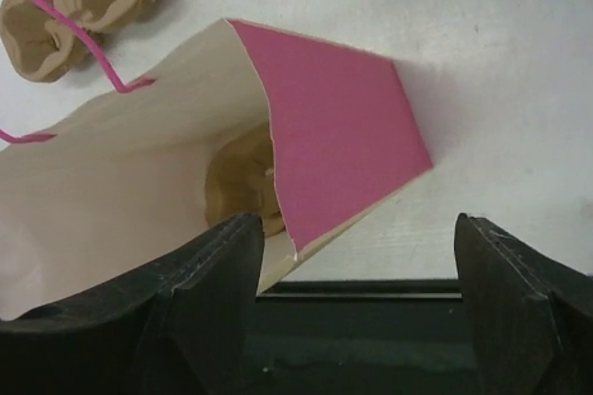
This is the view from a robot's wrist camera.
Is the gripper going to be short of the paper bag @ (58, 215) even after moving 50 millimeters in the direction it points? Format: JSON
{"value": true}
The paper bag on the left side of the tool? Format: JSON
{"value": true}
